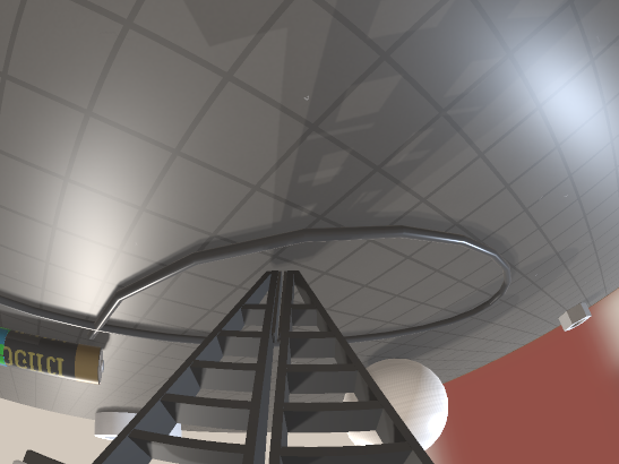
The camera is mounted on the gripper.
Prompt: What's the distance between the nut located at (575,316) and the battery located at (39,354)? Tell me briefly.
Response: Approximately 36.4 centimeters.

Prompt: I'd like to know which is nearer the camera: the nut located at (575,316) or the battery located at (39,354). Tell me briefly.
Response: Closer: the battery

Prompt: Checking: how far is the ball located at (407,400) from my camera right now? Answer in a sentence.
Response: It's about 17.0 centimeters away.

Prompt: How far is the spot at pixel (490,263) located from the ball located at (407,400)? Tell me briefly.
Response: Around 9.0 centimeters.

Prompt: Identify whichever of the spot at pixel (48,358) and the spot at pixel (148,378) lies farther from the camera. Answer in a sentence.
Response: The more distant is the spot at pixel (148,378).

Prompt: How much distance separates the camera from the spot at pixel (109,378)? Tell me briefly.
Response: About 18.4 centimeters.

Prompt: Along the optical axis, what's the offset from the spot at pixel (249,283) to the spot at pixel (508,319)? Answer in a sentence.
Response: The spot at pixel (508,319) is 9.5 centimeters farther back.

